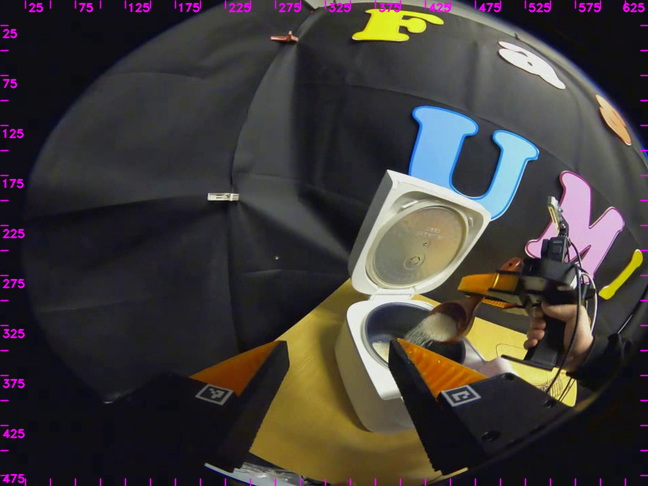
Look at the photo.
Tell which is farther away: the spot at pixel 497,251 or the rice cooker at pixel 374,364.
spot at pixel 497,251
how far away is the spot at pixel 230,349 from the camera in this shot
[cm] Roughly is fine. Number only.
75
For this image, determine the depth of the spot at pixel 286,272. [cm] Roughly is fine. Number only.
82
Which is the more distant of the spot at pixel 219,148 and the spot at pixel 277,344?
spot at pixel 219,148
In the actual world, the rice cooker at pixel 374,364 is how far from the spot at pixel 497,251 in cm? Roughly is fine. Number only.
50
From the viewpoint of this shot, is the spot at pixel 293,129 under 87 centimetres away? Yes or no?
yes
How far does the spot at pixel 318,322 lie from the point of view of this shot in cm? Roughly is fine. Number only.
50
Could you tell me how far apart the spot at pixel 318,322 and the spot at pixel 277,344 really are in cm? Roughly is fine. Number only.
40
